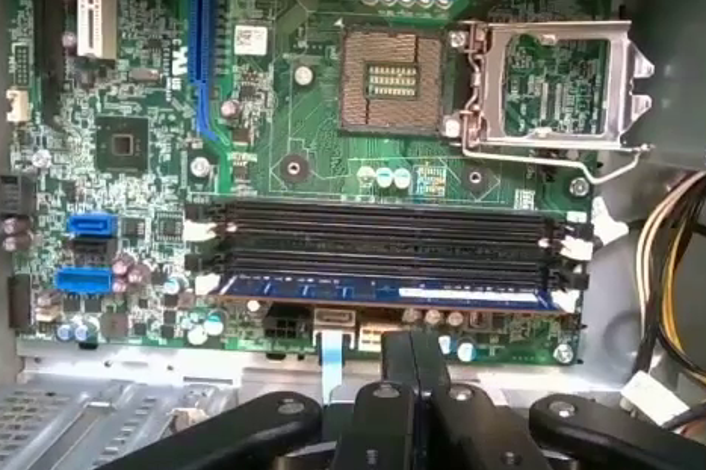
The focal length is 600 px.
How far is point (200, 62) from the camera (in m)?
0.236
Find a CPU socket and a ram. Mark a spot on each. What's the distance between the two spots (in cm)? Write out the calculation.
CPU socket: pixel (389, 79), depth ~ 24.1 cm
Ram: pixel (389, 293), depth ~ 23.2 cm
Offset across the image ~ 8.5 cm
Depth offset = 24.1 - 23.2 = 0.9 cm
Distance = sqrt(offset across the image**2 + depth offset**2) = sqrt(8.5**2 + 0.9**2) = 8.5 cm
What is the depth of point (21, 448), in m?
0.210
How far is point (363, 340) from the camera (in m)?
0.245
